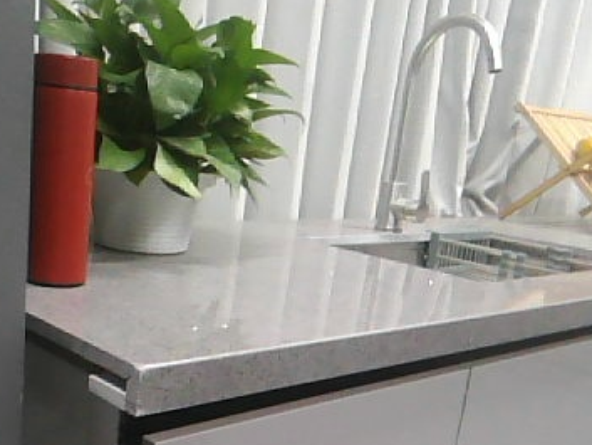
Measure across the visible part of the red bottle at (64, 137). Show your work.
Actual size ≈ 23.0 cm
Edge pixels: (59, 285), (67, 56)
Apparent size = √((67 − 59)² + (285 − 56)²) = 229 px
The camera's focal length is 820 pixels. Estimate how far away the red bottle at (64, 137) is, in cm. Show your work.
Distance = focal length × actual size ÷ apparent size = 820 × 23.0 ÷ 229 = 82.4 cm
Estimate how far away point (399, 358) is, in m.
0.88
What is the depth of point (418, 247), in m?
1.63
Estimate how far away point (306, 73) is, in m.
1.57
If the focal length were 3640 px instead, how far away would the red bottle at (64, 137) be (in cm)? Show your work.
Distance = focal length × actual size ÷ apparent size = 3640 × 23.0 ÷ 229 = 365.6 cm
